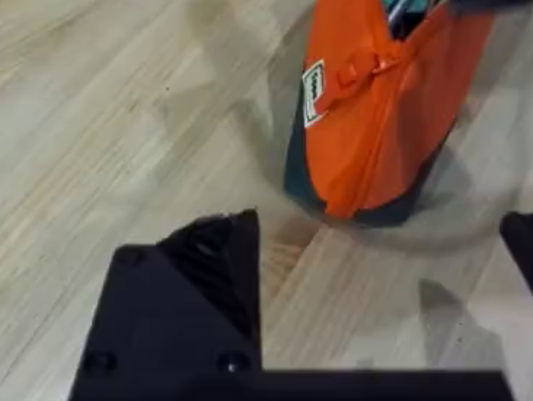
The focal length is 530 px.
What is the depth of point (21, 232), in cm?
30.5
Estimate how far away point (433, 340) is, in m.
0.285
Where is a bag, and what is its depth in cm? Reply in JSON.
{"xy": [385, 83], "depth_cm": 25.2}
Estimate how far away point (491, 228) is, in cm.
31.7
